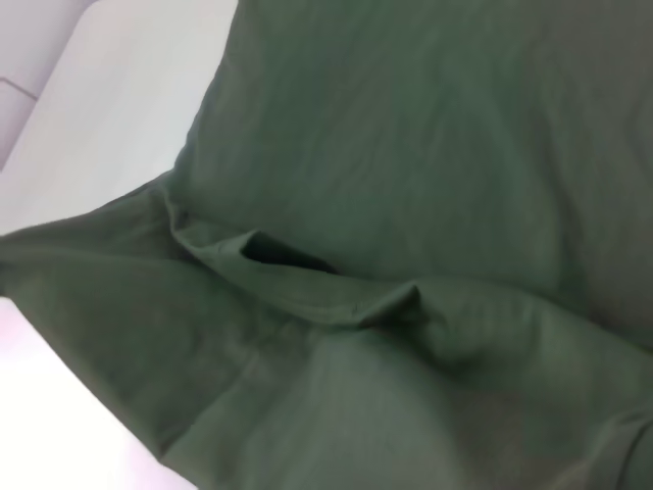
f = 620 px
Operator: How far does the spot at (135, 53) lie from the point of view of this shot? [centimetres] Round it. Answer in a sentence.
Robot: The distance between the lens and the spot at (135, 53) is 73 centimetres.
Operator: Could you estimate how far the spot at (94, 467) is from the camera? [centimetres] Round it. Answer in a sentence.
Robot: The camera is separated from the spot at (94, 467) by 52 centimetres.
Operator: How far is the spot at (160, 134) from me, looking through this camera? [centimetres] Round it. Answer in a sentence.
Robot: The depth of the spot at (160, 134) is 64 centimetres.
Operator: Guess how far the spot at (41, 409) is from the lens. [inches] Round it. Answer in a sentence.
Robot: Seen from the camera, the spot at (41, 409) lies at a depth of 23 inches.
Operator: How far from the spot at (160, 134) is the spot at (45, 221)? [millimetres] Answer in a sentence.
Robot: The straight-line distance between the spot at (45, 221) and the spot at (160, 134) is 189 millimetres.
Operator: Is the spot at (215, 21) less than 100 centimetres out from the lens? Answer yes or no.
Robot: yes
